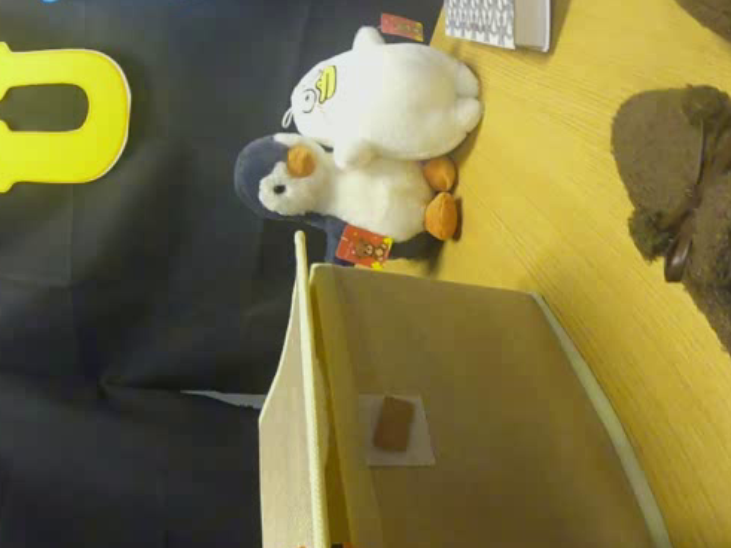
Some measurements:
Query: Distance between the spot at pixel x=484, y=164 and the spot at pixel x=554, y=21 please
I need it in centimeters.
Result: approximately 17.4 centimeters
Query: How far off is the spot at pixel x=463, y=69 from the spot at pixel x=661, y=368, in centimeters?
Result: approximately 36.6 centimeters
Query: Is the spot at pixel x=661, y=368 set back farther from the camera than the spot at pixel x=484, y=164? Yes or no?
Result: no
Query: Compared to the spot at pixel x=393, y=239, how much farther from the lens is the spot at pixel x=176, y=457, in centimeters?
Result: approximately 36.3 centimeters
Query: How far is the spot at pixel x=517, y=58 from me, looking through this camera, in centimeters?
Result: approximately 38.5 centimeters
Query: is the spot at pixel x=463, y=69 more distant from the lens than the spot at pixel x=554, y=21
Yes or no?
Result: yes
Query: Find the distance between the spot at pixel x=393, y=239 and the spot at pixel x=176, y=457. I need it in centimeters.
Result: approximately 70.0 centimeters
